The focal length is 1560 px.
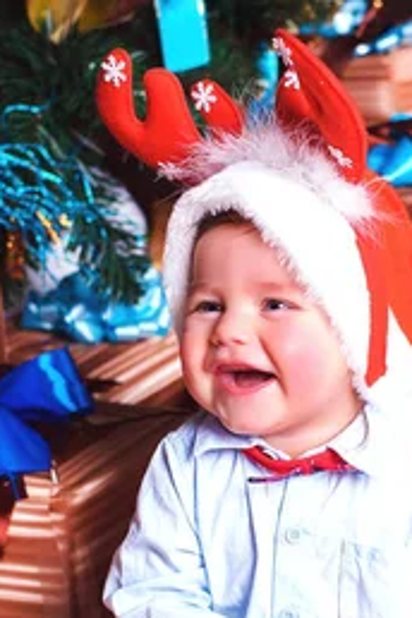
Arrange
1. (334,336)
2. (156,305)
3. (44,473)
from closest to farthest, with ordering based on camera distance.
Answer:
(334,336), (44,473), (156,305)

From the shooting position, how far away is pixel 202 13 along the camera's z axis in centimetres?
153

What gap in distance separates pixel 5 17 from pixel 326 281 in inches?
23.0

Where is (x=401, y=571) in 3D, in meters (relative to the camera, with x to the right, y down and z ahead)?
(0.14, 0.19, 1.12)

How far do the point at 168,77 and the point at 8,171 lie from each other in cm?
33

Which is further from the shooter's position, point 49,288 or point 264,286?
point 49,288

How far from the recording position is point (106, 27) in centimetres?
157

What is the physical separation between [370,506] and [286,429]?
0.27 ft

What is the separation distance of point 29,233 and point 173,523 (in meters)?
0.45

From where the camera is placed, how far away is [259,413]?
1117 mm

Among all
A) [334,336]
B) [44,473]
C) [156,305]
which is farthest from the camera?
[156,305]

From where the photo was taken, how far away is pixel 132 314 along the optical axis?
1.65 meters

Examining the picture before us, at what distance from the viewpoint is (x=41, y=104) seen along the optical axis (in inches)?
57.6

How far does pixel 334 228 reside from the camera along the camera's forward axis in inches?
43.3

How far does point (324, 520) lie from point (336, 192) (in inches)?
9.4

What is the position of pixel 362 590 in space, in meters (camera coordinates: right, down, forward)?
(0.11, 0.20, 1.13)

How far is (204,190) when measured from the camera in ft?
3.71

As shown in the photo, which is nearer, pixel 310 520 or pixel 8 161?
pixel 310 520

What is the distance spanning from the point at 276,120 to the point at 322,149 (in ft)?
0.15

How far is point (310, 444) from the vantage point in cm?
115

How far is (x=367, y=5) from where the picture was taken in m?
2.04

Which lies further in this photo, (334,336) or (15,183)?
(15,183)

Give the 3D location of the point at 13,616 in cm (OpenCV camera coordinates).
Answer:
(-17, 27, 134)
